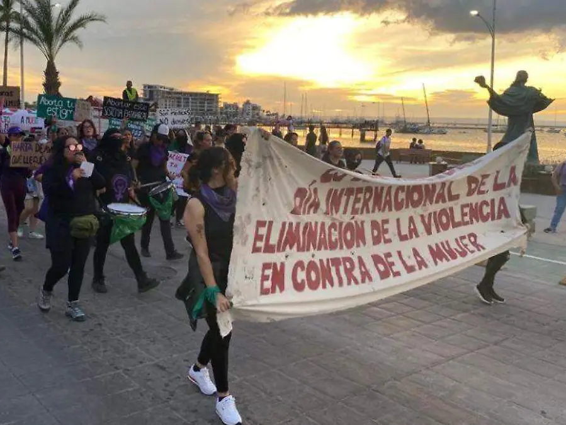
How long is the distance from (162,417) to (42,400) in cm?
87

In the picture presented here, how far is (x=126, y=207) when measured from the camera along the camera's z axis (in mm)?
6014

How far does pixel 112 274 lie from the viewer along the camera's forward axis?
7039 mm

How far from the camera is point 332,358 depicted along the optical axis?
4766 mm

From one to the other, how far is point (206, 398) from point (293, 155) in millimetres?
1825

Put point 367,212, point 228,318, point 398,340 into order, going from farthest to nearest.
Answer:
point 398,340
point 367,212
point 228,318

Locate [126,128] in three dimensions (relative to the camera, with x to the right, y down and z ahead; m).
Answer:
(-3.46, -1.86, 12.06)

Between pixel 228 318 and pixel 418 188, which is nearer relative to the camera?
pixel 228 318

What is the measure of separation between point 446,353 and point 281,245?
89.4 inches

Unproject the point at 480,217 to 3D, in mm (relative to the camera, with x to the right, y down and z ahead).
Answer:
(1933, 47, 5552)

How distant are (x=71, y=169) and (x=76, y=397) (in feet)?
7.21

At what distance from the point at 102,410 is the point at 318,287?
168cm

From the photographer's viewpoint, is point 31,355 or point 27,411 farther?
point 31,355

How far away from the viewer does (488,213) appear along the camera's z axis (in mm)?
5660

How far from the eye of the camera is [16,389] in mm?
3868

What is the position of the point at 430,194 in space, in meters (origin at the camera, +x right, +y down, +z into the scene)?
(1.30, -0.16, 4.99)

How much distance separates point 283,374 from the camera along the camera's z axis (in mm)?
4374

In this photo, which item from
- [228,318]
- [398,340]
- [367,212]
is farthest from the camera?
[398,340]

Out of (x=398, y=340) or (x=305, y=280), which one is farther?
(x=398, y=340)

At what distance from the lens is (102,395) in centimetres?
387

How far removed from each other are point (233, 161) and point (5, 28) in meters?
34.1

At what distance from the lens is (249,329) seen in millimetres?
5341

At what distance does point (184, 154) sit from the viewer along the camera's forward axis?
9.52 m
